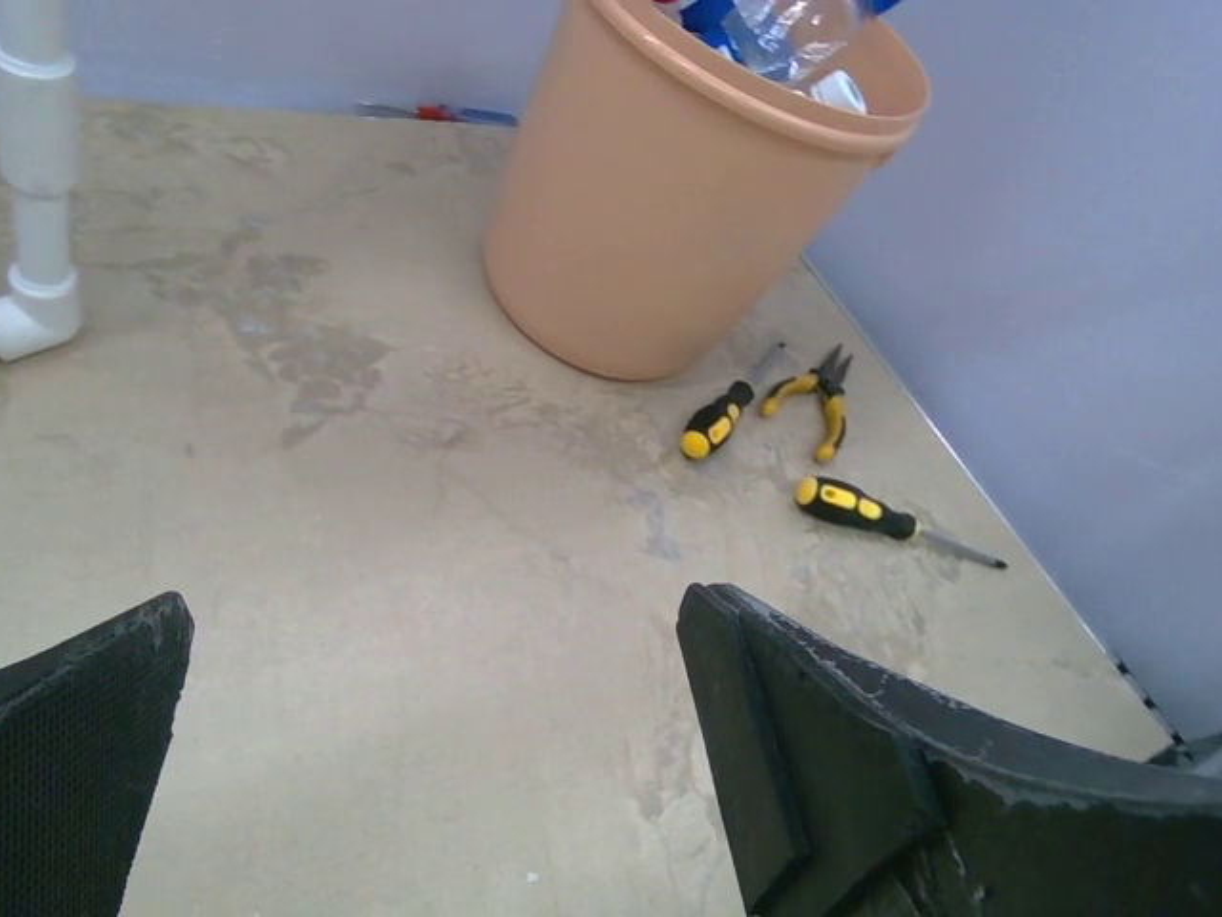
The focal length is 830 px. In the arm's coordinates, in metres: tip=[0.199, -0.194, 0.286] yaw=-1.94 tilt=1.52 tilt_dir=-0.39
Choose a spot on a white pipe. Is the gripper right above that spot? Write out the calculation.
White pipe: at (12, 67)
Spot straight below the gripper: (270, 904)
Gap right in the picture ≈ -0.174 m
Gap up in the picture ≈ 0.270 m
Picture right, in the arm's axes = (cos(yaw), sin(yaw)) = (cos(-1.94), sin(-1.94)) = (-0.361, -0.933)
Picture up, in the arm's axes = (-sin(yaw), cos(yaw)) = (0.933, -0.361)
Move = gap right × picture right + gap up × picture up = -0.174 × (-0.361, -0.933) + 0.270 × (0.933, -0.361) = (0.315, 0.065) m
New position = tip + move = (0.199, -0.194) + (0.315, 0.065) = (0.514, -0.129) m
Length of the move = √(0.315² + 0.065²) = 0.322 m
Lined up (within 0.02 m)? 0.322 ≥ 0.02, so no
